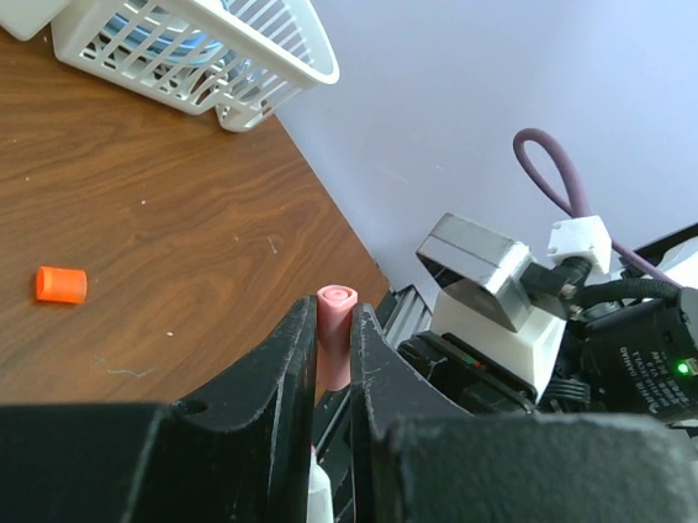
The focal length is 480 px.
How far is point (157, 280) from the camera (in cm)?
44.8
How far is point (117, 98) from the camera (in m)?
0.525
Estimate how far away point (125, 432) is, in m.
0.032
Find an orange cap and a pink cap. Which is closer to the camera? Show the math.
Orange cap: pixel (63, 285), depth ~ 35.9 cm
Pink cap: pixel (337, 300), depth ~ 13.6 cm
Depths: 13.6 < 35.9
Closer to the camera: pink cap
